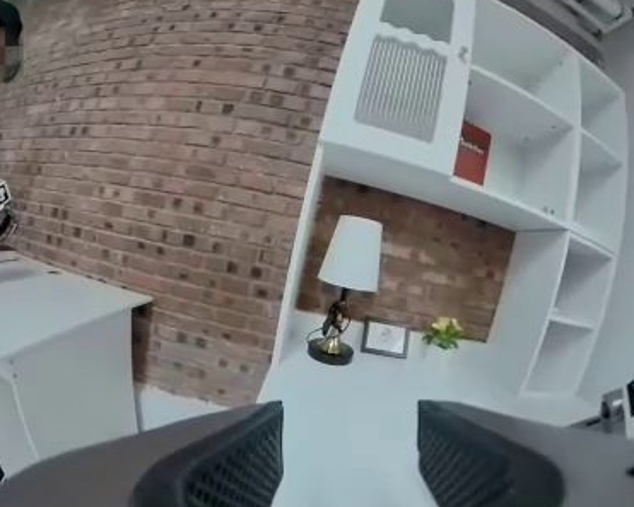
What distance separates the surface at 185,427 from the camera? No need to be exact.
About 6cm.

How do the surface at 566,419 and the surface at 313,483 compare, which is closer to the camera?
That's the surface at 313,483.

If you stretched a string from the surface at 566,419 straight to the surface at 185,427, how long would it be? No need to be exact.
My estimate is 89cm.

